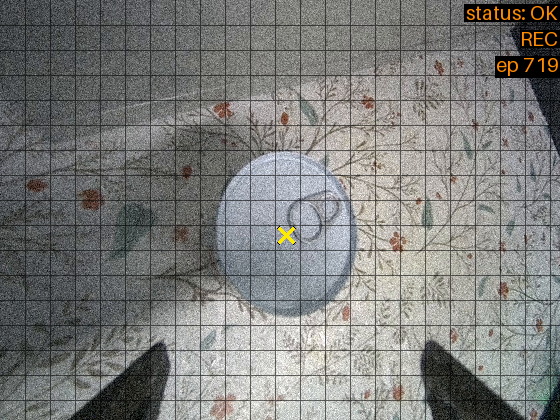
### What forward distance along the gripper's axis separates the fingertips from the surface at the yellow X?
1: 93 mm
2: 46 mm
2: 46 mm

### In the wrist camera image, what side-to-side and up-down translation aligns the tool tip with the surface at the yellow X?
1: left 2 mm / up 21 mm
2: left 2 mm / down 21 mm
1: left 2 mm / up 21 mm

